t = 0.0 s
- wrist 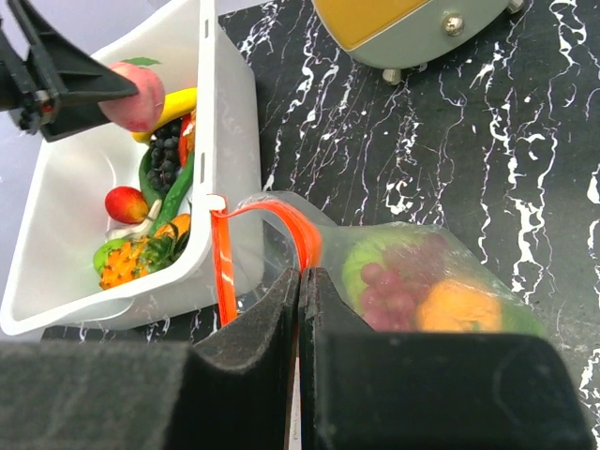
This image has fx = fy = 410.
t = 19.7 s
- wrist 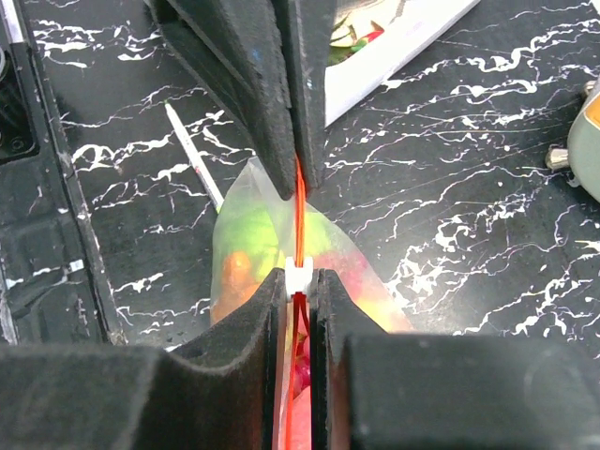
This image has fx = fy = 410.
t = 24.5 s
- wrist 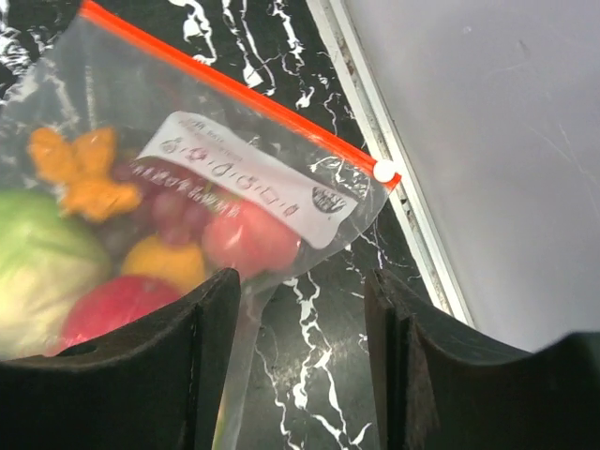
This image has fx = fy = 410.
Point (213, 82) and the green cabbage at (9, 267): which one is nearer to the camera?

green cabbage at (9, 267)

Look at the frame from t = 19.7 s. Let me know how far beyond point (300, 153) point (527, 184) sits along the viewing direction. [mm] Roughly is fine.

313

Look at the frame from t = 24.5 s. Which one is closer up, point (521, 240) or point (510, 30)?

point (510, 30)

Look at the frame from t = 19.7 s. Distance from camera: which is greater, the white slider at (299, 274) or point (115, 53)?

point (115, 53)

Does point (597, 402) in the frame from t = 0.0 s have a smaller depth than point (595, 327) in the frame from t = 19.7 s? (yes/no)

Yes

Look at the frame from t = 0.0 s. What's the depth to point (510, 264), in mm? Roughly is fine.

359

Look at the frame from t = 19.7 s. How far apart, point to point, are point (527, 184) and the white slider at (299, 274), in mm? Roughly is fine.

411

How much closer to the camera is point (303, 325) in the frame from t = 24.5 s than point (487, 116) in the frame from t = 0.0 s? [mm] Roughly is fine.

84

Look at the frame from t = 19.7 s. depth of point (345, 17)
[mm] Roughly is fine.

427

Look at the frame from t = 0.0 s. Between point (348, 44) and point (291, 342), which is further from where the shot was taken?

point (348, 44)

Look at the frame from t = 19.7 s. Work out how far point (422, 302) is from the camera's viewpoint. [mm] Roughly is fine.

393

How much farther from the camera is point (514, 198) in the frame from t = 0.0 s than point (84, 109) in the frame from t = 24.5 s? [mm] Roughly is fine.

56

